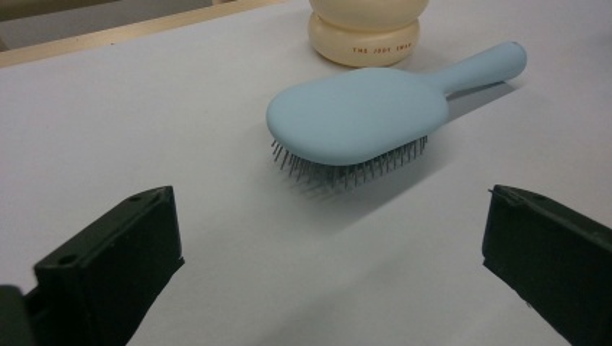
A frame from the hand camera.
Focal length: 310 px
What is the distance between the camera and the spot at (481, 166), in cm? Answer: about 21 cm
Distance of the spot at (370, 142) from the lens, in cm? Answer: about 17 cm
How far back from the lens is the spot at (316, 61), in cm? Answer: about 29 cm
